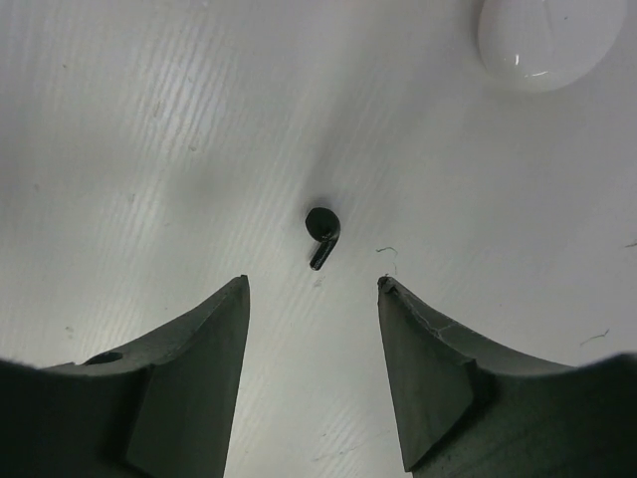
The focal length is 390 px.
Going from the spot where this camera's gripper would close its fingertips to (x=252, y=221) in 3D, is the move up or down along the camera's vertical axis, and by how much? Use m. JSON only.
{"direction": "up", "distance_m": 0.026}

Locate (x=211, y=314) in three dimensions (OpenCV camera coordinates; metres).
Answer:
(-0.028, 0.020, 0.103)

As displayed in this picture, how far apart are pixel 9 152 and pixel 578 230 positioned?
27.0 centimetres

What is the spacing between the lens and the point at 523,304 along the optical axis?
210 mm

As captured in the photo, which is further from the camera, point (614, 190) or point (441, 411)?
point (614, 190)

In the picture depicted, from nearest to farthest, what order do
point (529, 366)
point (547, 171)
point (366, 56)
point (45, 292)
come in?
point (529, 366)
point (366, 56)
point (547, 171)
point (45, 292)

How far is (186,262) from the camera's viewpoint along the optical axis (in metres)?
0.196

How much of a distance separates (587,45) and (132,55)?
0.570 feet

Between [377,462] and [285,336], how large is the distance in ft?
0.409

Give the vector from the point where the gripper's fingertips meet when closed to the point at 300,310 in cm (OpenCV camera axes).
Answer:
(-0.8, 2.1, 6.0)

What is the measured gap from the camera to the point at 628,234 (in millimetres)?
193

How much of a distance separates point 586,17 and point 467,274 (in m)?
0.118

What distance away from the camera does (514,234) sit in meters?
0.192

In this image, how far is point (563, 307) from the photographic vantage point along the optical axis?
21.1cm

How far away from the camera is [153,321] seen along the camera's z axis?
21.1 cm

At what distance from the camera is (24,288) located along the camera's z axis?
20.0 centimetres

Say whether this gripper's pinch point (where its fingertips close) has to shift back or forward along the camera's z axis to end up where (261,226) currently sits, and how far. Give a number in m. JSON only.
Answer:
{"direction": "forward", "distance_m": 0.039}

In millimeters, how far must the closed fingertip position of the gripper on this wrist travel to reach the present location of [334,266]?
50

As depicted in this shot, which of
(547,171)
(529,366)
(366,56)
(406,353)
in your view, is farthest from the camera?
(547,171)

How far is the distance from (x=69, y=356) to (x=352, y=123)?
20.3 centimetres

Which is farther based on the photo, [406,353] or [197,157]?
[197,157]

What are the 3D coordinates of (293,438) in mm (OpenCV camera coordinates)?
(-17, 130, 253)

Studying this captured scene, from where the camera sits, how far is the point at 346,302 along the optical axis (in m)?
0.208

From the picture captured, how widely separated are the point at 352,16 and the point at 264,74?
1.63 inches

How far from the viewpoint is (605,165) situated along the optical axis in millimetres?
178

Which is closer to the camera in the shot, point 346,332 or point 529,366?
point 529,366

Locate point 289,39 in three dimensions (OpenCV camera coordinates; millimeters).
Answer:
(-12, -80, 154)
